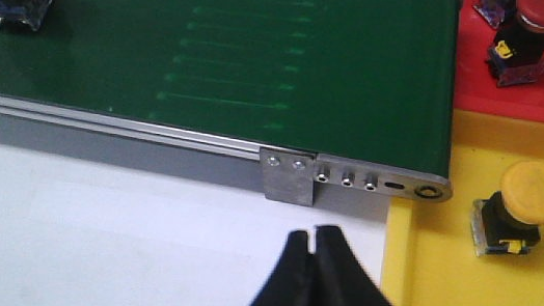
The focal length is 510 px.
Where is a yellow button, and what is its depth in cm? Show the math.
Position in the image: (536, 192)
Endpoints: (536, 161), (536, 224)
Size in the image = 224 - 161 = 63 px
Real size: about 3.6 cm
Depth = focal length * real size / size in the image = 510 * 3.6 / 63 = 29.1 cm
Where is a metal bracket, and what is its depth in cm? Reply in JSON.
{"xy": [287, 169], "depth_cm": 31.3}
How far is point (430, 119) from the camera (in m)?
0.31
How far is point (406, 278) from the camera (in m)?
0.30
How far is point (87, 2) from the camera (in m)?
0.35
